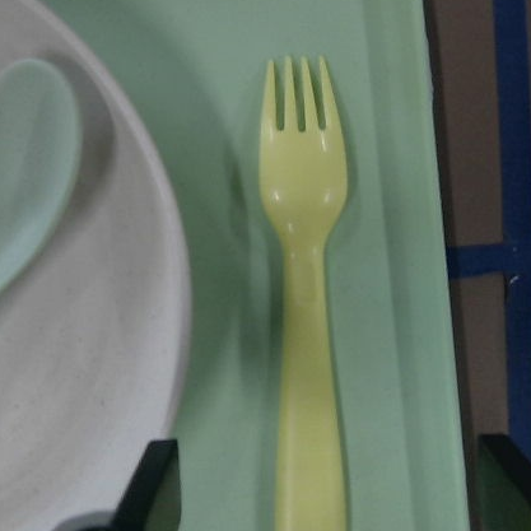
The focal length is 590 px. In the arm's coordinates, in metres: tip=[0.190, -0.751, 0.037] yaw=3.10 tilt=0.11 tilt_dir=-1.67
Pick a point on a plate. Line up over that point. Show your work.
Plate: at (42, 414)
Going straight down, the gripper lands at: (320, 436)
Gap right in the picture ≈ -0.085 m
Gap up in the picture ≈ 0.009 m
Picture right, in the arm's axes = (cos(yaw), sin(yaw)) = (cos(3.10), sin(3.10)) = (-0.999, 0.042)
Picture up, in the arm's axes = (-sin(yaw), cos(yaw)) = (-0.042, -0.999)
Move = gap right * picture right + gap up * picture up = -0.085 * (-0.999, 0.042) + 0.009 * (-0.042, -0.999) = (0.085, -0.013) m
Goal = tip + move = (0.190, -0.751) + (0.085, -0.013) = (0.275, -0.764) m
Distance to move = sqrt(0.085^2 + (-0.013)^2) = 0.086 m
Lined up before the move (within 0.02 m)? 0.086 >= 0.02, so no
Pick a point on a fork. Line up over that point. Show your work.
Fork: at (302, 159)
Going straight down, the gripper lands at: (320, 436)
Gap right in the picture ≈ -0.005 m
Gap up in the picture ≈ 0.085 m
Picture right, in the arm's axes = (cos(yaw), sin(yaw)) = (cos(3.10), sin(3.10)) = (-0.999, 0.042)
Picture up, in the arm's axes = (-sin(yaw), cos(yaw)) = (-0.042, -0.999)
Move = gap right * picture right + gap up * picture up = -0.005 * (-0.999, 0.042) + 0.085 * (-0.042, -0.999) = (0.001, -0.085) m
Goal = tip + move = (0.190, -0.751) + (0.001, -0.085) = (0.191, -0.836) m
Distance to move = sqrt(0.001^2 + (-0.085)^2) = 0.085 m
Lined up before the move (within 0.02 m)? 0.085 >= 0.02, so no
